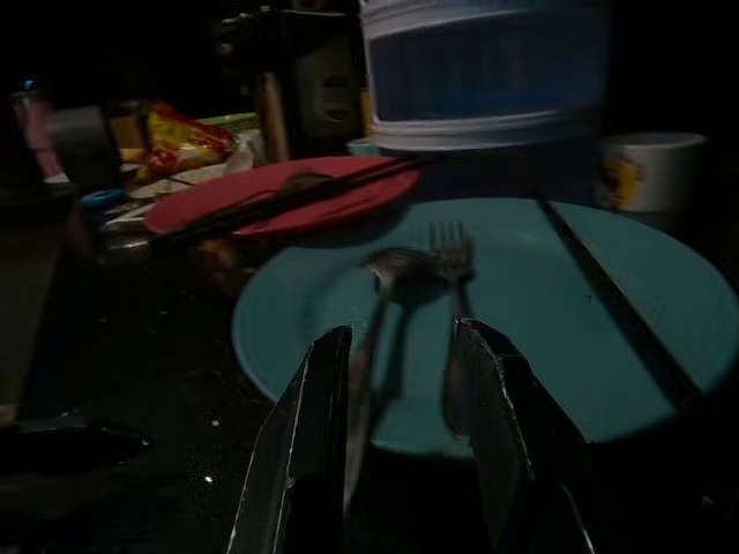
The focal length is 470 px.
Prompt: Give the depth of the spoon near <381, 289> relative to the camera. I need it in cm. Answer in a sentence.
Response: From where the picture was taken, the spoon near <381, 289> is about 23.7 centimetres away.

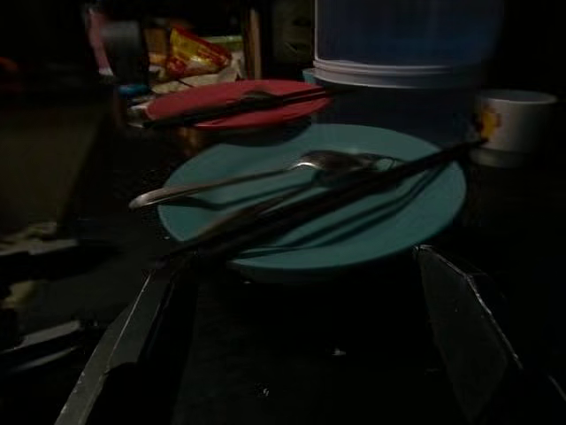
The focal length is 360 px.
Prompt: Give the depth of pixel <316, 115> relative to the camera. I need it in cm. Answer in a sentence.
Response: From where the picture was taken, pixel <316, 115> is about 40.1 centimetres away.

